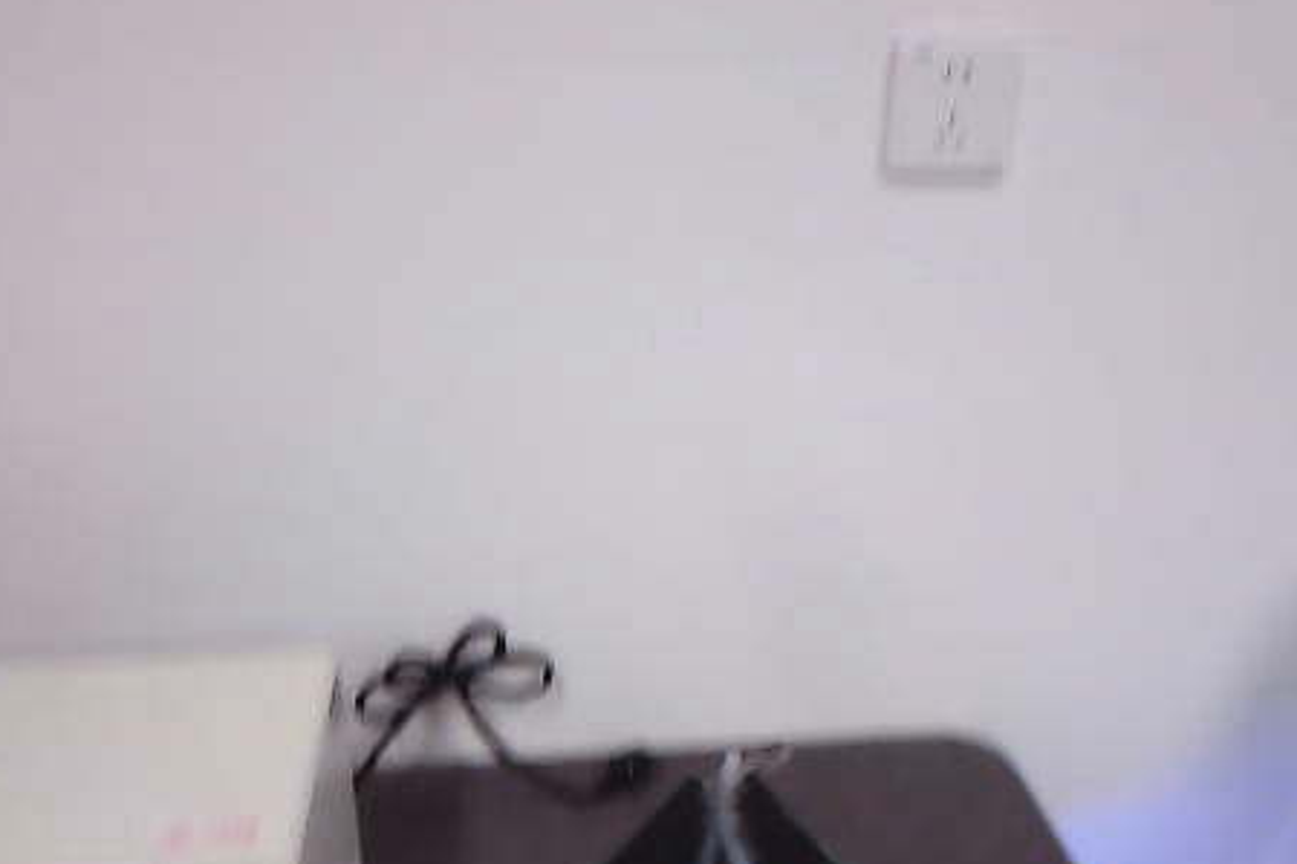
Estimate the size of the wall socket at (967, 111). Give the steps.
Physical size ≈ 8.8 cm
Edge pixels: (889, 106), (1015, 115)
Size in the image = √((1015 − 889)² + (115 − 106)²) = 126 px
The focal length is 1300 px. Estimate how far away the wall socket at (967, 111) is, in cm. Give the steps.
Distance from the camera = focal length × physical size / size in the image = 1300 × 8.8 / 126 = 90.8 cm
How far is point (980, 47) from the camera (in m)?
0.85
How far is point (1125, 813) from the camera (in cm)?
121.2
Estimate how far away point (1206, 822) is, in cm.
123.8
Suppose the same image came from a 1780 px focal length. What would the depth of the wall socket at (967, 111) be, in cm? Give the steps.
Distance from the camera = focal length × physical size / size in the image = 1780 × 8.8 / 126 = 124.3 cm
